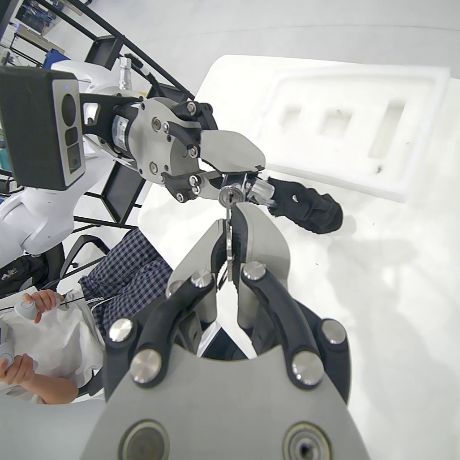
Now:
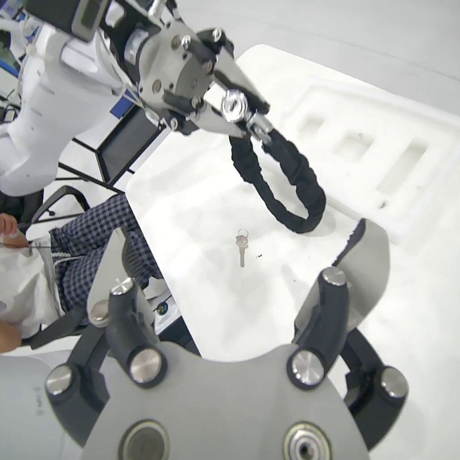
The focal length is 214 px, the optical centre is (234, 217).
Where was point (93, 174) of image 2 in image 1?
[104, 218]
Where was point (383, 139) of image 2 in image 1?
[361, 109]
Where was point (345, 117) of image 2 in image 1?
[320, 99]
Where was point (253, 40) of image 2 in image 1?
[215, 54]
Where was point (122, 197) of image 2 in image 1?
[136, 231]
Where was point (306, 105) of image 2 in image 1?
[280, 98]
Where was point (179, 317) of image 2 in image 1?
[219, 330]
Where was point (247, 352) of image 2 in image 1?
hidden
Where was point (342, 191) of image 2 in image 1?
[336, 168]
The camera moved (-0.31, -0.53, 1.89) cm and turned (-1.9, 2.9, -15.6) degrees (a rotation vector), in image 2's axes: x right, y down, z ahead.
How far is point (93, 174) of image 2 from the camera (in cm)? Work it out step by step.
Same point in image 1: (104, 218)
Lens distortion: small
Without the rotation = (104, 218) rotated by (1.9, -2.9, 15.6) degrees = (94, 173)
Shift in x = 94 − 93 = 1 px, too small to triangulate
Depth ≈ 197.9 cm
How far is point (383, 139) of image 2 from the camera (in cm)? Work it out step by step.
Same point in image 1: (361, 109)
Lens distortion: too large to triangulate
Depth ≈ 33.4 cm
